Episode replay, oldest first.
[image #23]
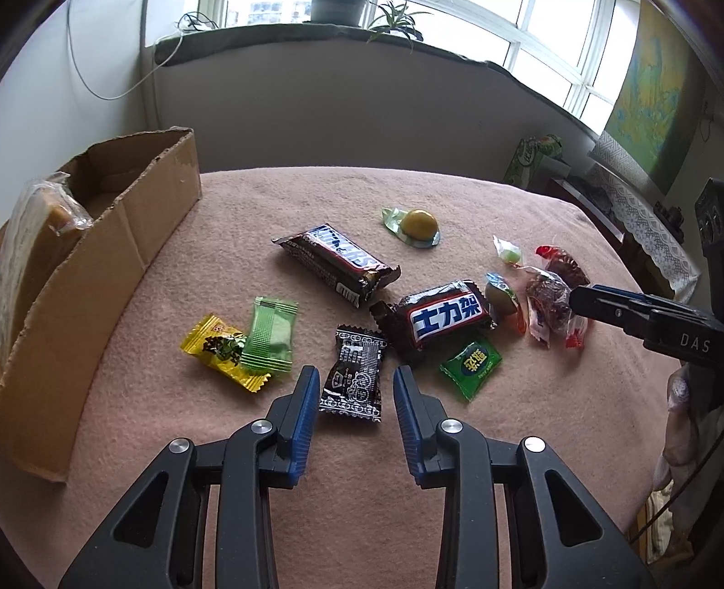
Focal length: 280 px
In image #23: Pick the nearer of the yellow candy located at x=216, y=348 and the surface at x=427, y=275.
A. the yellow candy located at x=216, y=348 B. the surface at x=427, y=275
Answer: A.
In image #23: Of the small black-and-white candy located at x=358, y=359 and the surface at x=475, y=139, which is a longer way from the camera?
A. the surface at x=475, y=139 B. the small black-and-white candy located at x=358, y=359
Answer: A.
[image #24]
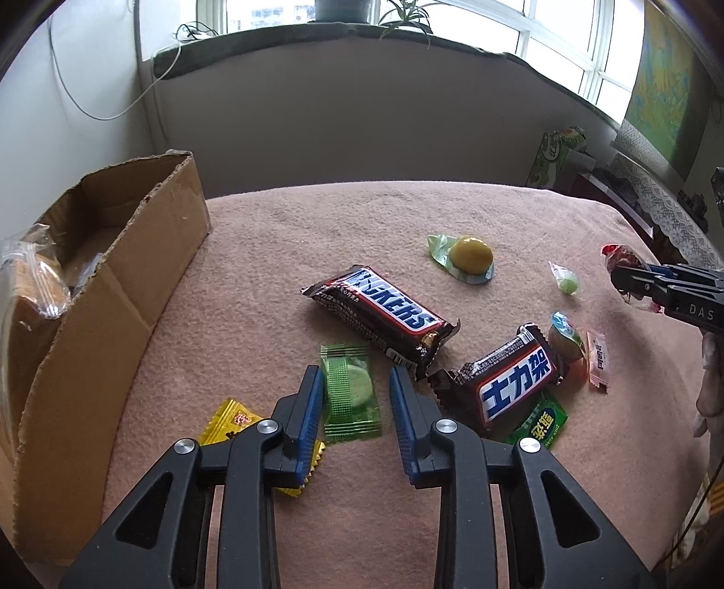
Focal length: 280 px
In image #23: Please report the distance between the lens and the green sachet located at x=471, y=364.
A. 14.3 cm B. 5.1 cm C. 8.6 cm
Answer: A.
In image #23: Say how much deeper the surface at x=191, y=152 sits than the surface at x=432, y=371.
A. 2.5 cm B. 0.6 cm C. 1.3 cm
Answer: A.
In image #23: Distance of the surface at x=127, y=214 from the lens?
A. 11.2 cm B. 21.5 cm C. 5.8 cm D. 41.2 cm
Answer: A.
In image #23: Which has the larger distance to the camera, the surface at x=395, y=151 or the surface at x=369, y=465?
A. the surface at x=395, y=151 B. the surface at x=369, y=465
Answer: A.
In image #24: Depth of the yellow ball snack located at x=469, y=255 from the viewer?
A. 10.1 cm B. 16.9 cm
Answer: B.
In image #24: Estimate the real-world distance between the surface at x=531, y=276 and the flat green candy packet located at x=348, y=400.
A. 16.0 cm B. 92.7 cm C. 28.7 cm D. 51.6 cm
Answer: A.
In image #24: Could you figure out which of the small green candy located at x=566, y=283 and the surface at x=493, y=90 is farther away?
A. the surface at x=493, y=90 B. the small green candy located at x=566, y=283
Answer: A.
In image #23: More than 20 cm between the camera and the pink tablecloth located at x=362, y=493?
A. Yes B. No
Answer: B.
